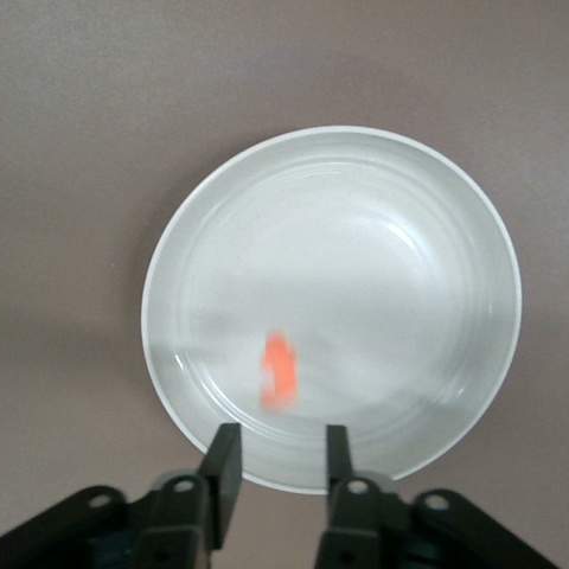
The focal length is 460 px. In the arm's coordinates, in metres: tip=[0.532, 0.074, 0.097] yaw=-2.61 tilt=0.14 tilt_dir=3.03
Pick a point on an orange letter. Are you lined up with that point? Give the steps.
Orange letter: at (279, 371)
Going straight down, the gripper lands at: (275, 358)
Error right in the picture ≈ 0.002 m
Error up in the picture ≈ -0.008 m
Picture right, in the arm's axes = (cos(yaw), sin(yaw)) = (cos(-2.61), sin(-2.61)) = (-0.862, -0.507)
Picture up, in the arm's axes = (-sin(yaw), cos(yaw)) = (0.507, -0.862)
Move = error right × picture right + error up × picture up = 0.002 × (-0.862, -0.507) + (-0.008) × (0.507, -0.862) = (-0.006, 0.006) m
New position = tip + move = (0.532, 0.074) + (-0.006, 0.006) = (0.526, 0.080) m
Length of the move = √((-0.006)² + 0.006²) = 0.008 m
Lined up (within 0.02 m)? 0.008 < 0.02, so yes
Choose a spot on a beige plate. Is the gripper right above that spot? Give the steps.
Beige plate: at (408, 262)
Going straight down, the gripper lands at: (275, 358)
Error right in the picture ≈ 0.075 m
Error up in the picture ≈ 0.052 m
Picture right, in the arm's axes = (cos(yaw), sin(yaw)) = (cos(-2.61), sin(-2.61)) = (-0.862, -0.507)
Picture up, in the arm's axes = (-sin(yaw), cos(yaw)) = (0.507, -0.862)
Move = error right × picture right + error up × picture up = 0.075 × (-0.862, -0.507) + 0.052 × (0.507, -0.862) = (-0.038, -0.083) m
New position = tip + move = (0.532, 0.074) + (-0.038, -0.083) = (0.494, -0.009) m
Length of the move = √((-0.038)² + (-0.083)²) = 0.091 m
Lined up (within 0.02 m)? 0.091 ≥ 0.02, so no
